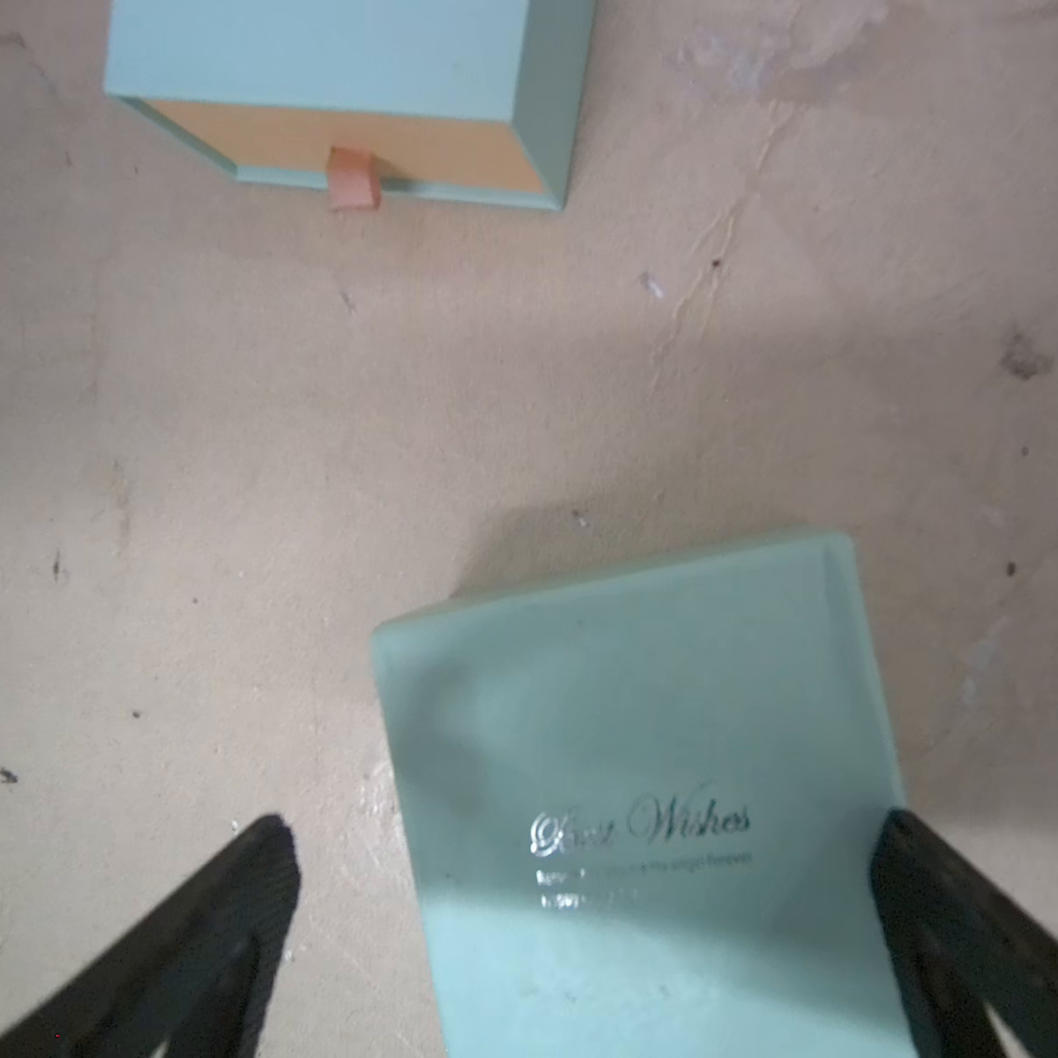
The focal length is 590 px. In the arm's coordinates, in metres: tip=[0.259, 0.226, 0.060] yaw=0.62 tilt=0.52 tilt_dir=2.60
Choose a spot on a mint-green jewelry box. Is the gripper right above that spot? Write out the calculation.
Mint-green jewelry box: at (640, 725)
Spot straight below the gripper: (601, 818)
Offset right in the picture ≈ 0.007 m
Offset up in the picture ≈ 0.017 m
Picture right, in the arm's axes = (cos(yaw), sin(yaw)) = (cos(0.62), sin(0.62)) = (0.814, 0.581)
Picture up, in the arm's axes = (-sin(yaw), cos(yaw)) = (-0.581, 0.814)
Move = offset right * picture right + offset up * picture up = 0.007 * (0.814, 0.581) + 0.017 * (-0.581, 0.814) = (-0.004, 0.018) m
Target = tip + move = (0.259, 0.226) + (-0.004, 0.018) = (0.255, 0.244) m
Distance to move = sqrt((-0.004)^2 + 0.018^2) = 0.018 m
Lined up (within 0.02 m)? 0.018 < 0.02, so yes
